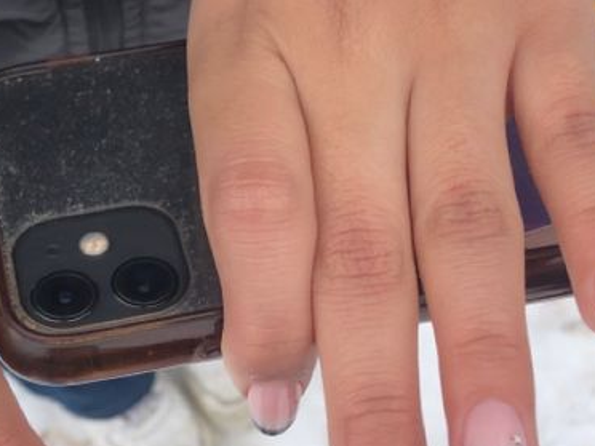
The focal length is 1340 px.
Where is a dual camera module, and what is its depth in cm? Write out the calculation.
Pixel: (99, 266)
Edges: (16, 278), (183, 253)
Size in the image = √((183 - 16)² + (278 - 253)²) = 169 px
Physical size ≈ 2.9 cm
Distance from the camera = focal length × physical size / size in the image = 1340 × 2.9 / 169 = 23.0 cm
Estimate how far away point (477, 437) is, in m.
0.189
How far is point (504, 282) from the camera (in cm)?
19.3
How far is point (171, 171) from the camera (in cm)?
23.9
